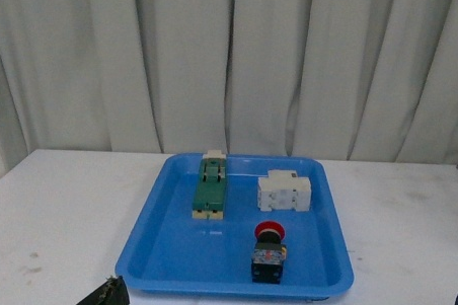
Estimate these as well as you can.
Right now, the button near (x=269, y=249) is 0.37 m from the gripper tips.
